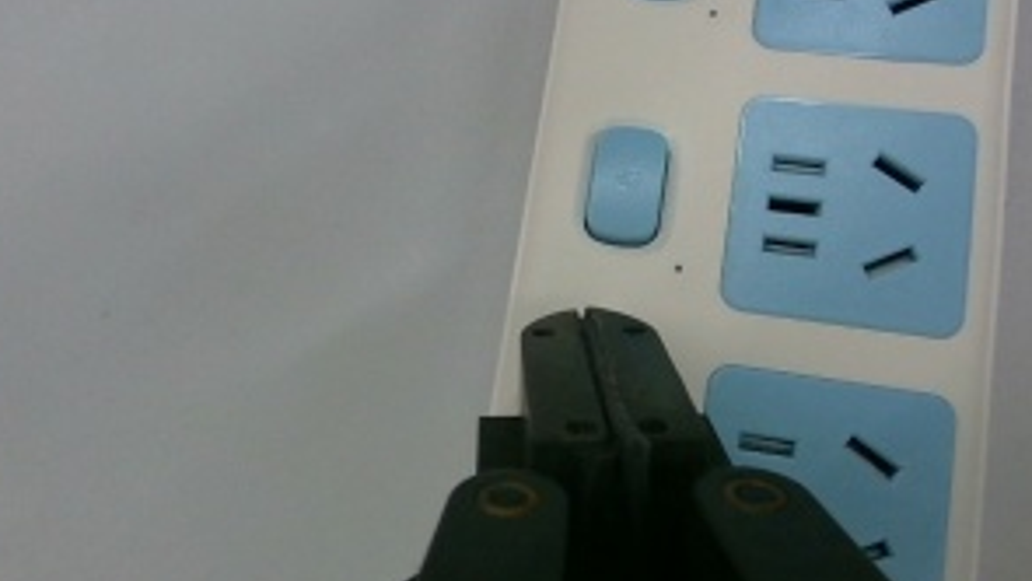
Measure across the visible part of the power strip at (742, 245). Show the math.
True size ≈ 6.9 cm
Endpoints: (524, 230), (995, 264)
Apparent size = sqrt((995 - 524)^2 + (264 - 230)^2) = 472 px
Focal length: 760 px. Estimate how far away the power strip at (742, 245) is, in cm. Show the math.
Depth = focal length * true size / apparent size = 760 * 6.9 / 472 = 11.1 cm
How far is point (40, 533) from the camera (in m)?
0.151
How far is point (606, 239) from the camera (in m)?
0.115
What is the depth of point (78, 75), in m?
0.171
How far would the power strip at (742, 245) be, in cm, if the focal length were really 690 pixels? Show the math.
Depth = focal length * true size / apparent size = 690 * 6.9 / 472 = 10.1 cm
